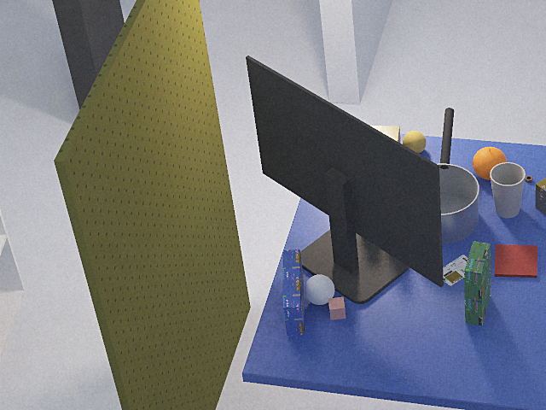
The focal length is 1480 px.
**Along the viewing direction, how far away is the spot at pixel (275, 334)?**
3.22 m

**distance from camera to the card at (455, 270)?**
3.30 m

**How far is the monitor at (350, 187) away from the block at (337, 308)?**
0.27 m

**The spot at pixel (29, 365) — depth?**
4.20 m

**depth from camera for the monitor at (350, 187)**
3.15 m

